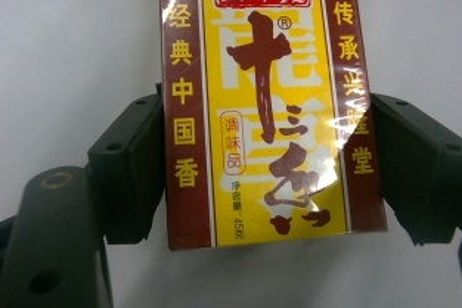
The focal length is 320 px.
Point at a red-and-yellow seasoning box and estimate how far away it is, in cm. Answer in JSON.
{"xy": [273, 171], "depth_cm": 7.7}
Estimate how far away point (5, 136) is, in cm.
10.0
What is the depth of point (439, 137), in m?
0.064
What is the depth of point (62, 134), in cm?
10.2
